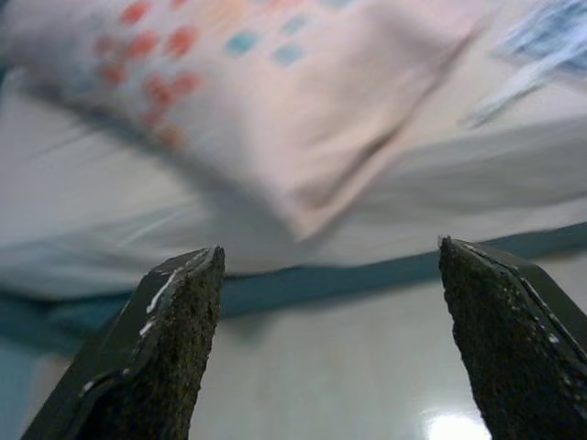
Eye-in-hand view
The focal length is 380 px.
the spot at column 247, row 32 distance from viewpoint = 0.378 m.
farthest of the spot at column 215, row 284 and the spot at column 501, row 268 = The spot at column 215, row 284.
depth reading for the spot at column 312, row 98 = 0.364 m.
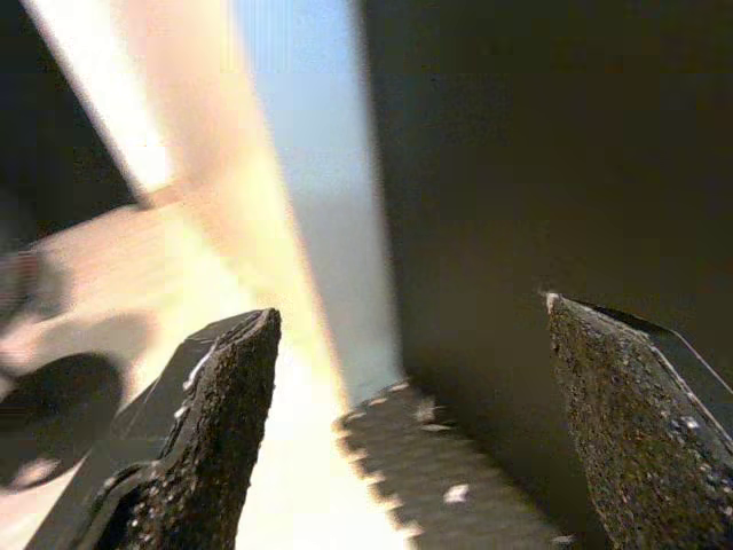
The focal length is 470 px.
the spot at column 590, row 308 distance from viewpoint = 0.094 m.
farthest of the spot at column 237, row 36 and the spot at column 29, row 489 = The spot at column 29, row 489.
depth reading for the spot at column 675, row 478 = 0.064 m.
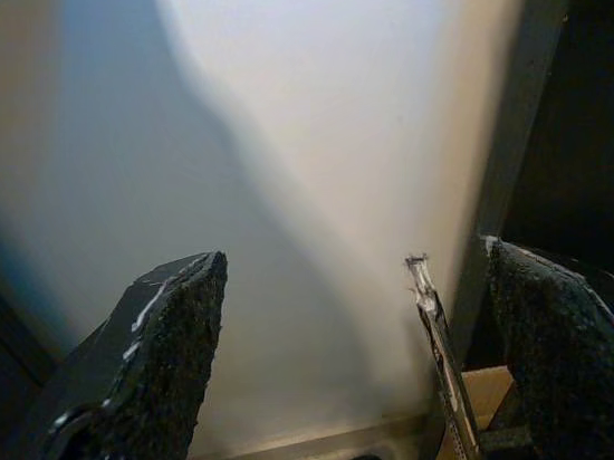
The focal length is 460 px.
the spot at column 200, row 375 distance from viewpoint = 0.095 m.
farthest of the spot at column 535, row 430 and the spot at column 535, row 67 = The spot at column 535, row 67.
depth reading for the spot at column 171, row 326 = 0.076 m.
